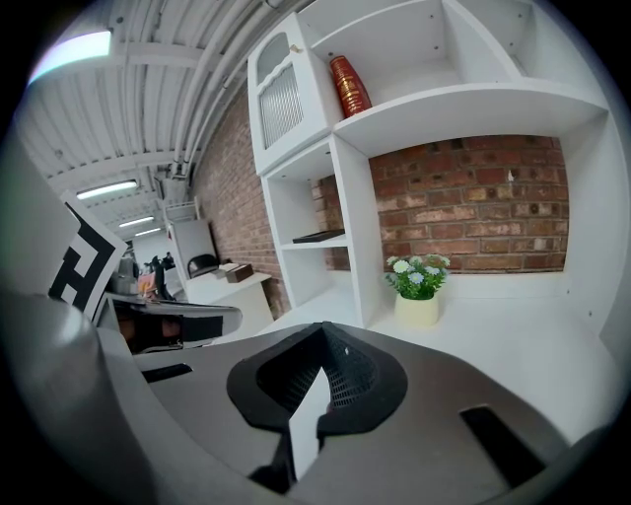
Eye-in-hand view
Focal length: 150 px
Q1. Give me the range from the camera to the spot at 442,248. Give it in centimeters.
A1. 45 cm

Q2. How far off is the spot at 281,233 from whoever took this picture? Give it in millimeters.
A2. 493 mm

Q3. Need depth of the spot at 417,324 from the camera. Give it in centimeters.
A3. 34 cm

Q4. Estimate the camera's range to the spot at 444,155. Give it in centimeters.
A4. 36 cm

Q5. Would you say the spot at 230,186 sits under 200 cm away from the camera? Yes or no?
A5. Yes

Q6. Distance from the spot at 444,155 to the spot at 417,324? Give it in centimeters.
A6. 53 cm

